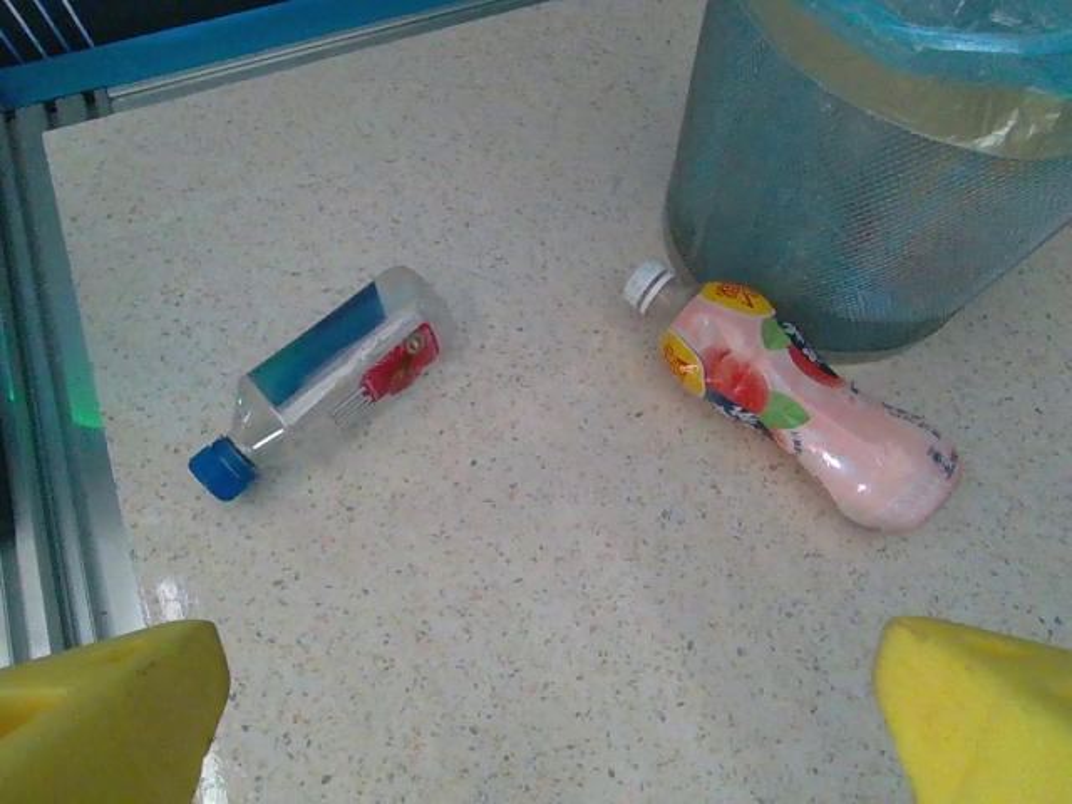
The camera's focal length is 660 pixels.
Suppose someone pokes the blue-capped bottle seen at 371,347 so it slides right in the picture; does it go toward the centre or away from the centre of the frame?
toward the centre

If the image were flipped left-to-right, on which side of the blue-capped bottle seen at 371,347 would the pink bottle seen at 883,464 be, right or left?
left

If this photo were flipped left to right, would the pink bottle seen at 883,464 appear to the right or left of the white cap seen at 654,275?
left

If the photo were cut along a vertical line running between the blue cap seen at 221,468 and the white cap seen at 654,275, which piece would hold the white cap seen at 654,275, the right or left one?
right

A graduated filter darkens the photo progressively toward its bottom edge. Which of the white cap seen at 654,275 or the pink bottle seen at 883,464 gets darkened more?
the pink bottle

